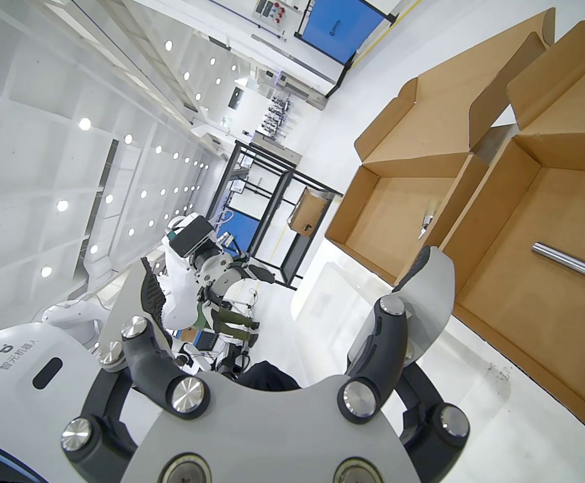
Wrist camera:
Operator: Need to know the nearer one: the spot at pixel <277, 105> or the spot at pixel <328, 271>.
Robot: The spot at pixel <328, 271>, by the look of it.
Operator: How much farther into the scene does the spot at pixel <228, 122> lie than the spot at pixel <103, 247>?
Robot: My estimate is 1.0 meters.
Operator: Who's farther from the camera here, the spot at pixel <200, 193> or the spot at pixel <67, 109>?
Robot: The spot at pixel <200, 193> sits farther back.
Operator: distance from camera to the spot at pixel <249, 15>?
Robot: Depth: 3.2 meters.
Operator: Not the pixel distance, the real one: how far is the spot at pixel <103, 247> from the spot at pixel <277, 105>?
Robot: Close to 4.6 meters.
